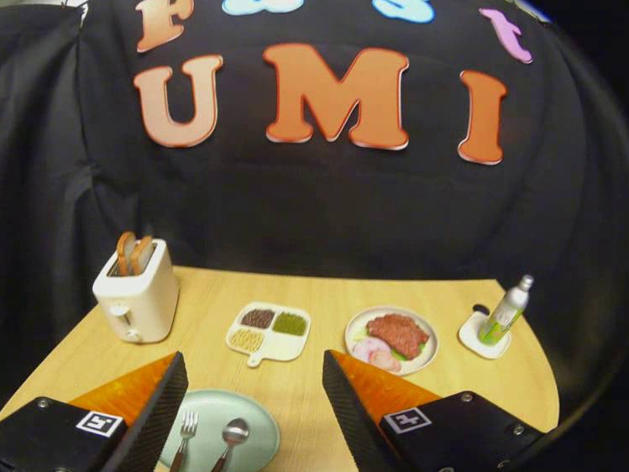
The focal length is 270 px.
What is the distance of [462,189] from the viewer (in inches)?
27.04

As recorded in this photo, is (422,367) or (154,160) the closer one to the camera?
(422,367)

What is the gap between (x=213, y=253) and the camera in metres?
0.866

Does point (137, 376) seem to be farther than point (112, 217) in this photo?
No

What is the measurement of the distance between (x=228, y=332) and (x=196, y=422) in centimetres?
23.1

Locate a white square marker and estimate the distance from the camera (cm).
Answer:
(99,423), 4.6 cm

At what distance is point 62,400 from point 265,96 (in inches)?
35.25

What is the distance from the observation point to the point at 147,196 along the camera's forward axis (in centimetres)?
78.8

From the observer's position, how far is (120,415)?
6.0 cm

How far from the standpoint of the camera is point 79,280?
2.381 feet

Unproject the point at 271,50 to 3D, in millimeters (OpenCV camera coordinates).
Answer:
(-74, -538, 540)

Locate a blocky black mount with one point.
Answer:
[43,442]

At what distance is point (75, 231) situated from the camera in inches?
27.07

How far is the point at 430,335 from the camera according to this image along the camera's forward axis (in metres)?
0.527

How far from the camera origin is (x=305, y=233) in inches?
31.32

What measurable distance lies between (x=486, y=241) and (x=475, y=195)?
18.4cm

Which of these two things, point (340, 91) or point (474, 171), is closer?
point (340, 91)

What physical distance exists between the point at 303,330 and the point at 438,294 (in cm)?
41.2

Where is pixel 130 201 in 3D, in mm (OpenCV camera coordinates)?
(-627, -143, 793)
